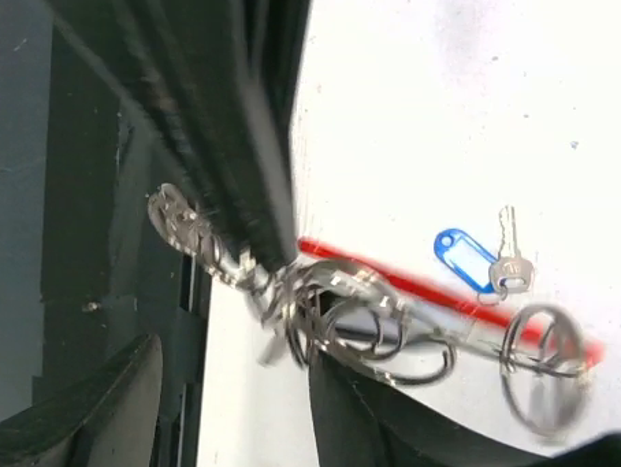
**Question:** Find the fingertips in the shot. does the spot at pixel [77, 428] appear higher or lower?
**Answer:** Lower

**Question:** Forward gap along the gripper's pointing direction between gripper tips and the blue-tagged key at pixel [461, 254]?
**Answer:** 0.148 meters

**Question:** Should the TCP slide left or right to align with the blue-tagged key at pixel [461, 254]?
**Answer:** Right

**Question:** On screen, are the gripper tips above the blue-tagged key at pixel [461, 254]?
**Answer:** No

